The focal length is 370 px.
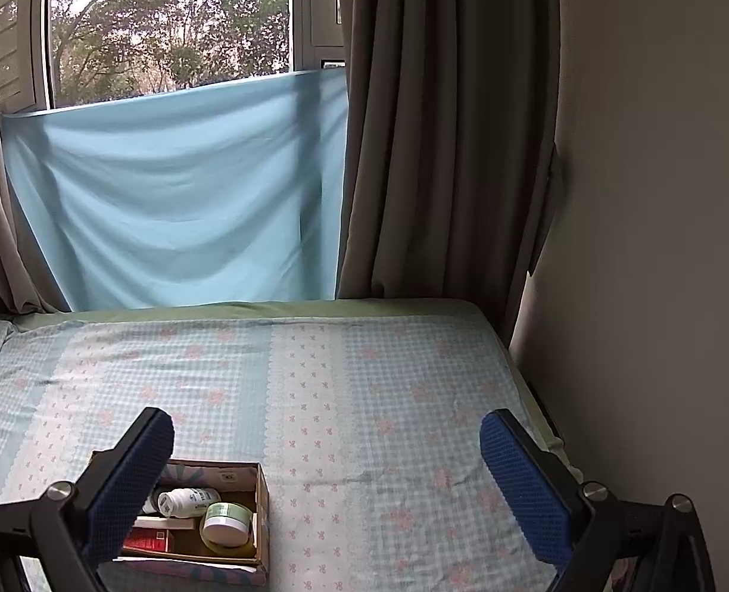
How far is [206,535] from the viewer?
1.383ft

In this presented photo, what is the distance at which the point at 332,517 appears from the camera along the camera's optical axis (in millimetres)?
526

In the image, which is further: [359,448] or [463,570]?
[359,448]

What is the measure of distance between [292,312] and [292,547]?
0.610 metres

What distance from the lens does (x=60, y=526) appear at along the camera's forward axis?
0.150 feet

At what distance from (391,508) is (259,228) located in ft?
2.926

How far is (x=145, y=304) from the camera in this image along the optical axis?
1.176m

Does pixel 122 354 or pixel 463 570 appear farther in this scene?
pixel 122 354

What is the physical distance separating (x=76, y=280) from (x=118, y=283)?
0.662 ft

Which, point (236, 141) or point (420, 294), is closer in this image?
point (236, 141)

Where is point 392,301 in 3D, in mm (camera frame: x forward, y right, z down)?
(1046, 81, 16)

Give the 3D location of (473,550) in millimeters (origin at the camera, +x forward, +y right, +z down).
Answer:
(475, 192, 409)

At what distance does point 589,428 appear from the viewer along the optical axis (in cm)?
73.3

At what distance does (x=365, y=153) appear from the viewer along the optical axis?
83.9 centimetres

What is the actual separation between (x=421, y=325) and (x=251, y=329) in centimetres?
44.0

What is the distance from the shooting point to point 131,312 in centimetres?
91.7

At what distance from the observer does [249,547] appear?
434 mm
